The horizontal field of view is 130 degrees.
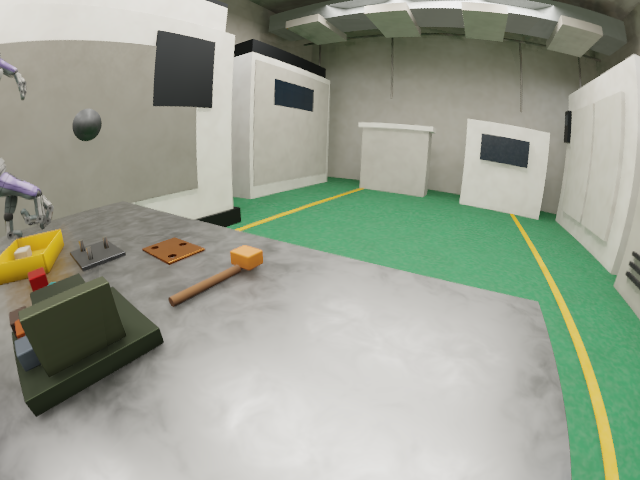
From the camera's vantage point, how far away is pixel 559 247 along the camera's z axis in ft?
11.062

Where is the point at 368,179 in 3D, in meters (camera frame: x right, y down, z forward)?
(1.248, -1.557, 7.084)

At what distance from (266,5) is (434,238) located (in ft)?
24.346

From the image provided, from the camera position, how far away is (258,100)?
197.93 inches

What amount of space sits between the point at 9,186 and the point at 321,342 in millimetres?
612

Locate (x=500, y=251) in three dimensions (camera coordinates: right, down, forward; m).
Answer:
(2.346, 0.149, 3.155)

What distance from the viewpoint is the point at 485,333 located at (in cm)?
40.9

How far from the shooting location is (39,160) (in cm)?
149.4

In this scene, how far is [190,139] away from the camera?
294.1 cm

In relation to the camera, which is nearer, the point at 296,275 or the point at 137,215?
the point at 296,275

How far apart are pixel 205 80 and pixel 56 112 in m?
1.828

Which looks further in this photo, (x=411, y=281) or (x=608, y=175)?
(x=608, y=175)

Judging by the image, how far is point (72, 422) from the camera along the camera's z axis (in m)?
0.193

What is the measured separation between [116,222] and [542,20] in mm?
6898

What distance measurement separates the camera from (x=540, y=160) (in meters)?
4.745

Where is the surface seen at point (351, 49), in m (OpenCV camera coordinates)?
(1.014, -6.134, 7.632)

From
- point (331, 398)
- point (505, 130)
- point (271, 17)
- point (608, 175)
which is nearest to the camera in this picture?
point (331, 398)

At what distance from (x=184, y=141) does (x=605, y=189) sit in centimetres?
595.4

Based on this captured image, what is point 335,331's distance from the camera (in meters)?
0.430

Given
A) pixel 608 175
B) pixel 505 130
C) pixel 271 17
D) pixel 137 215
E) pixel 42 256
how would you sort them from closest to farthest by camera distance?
pixel 42 256 < pixel 137 215 < pixel 608 175 < pixel 505 130 < pixel 271 17

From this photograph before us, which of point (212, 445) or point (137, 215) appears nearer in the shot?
point (212, 445)

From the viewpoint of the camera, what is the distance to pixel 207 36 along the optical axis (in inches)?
105.10

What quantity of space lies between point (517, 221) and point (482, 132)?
2.131 m
